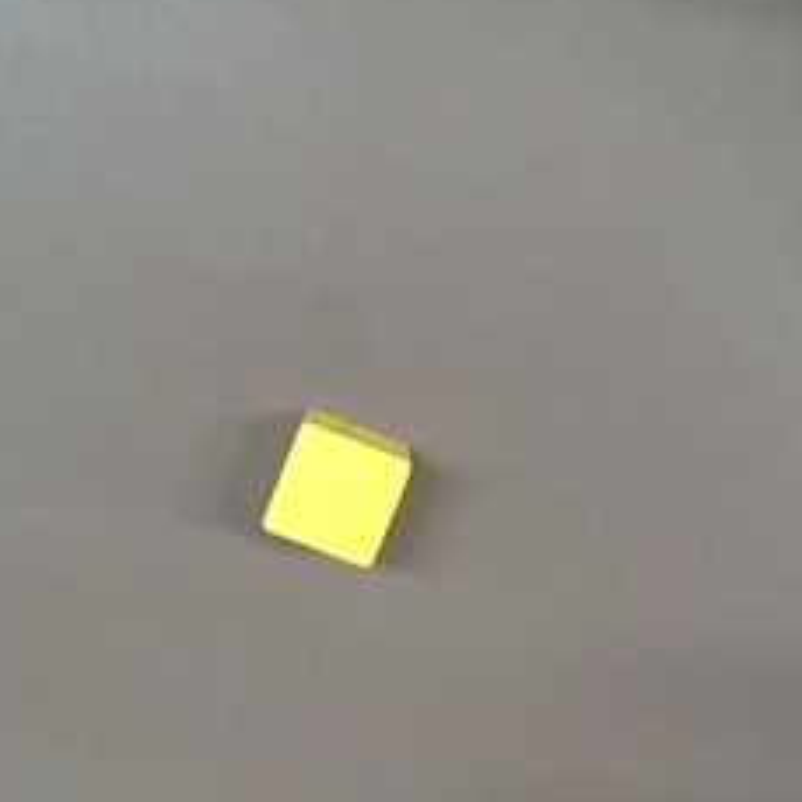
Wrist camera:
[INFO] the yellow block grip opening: 0.050 m
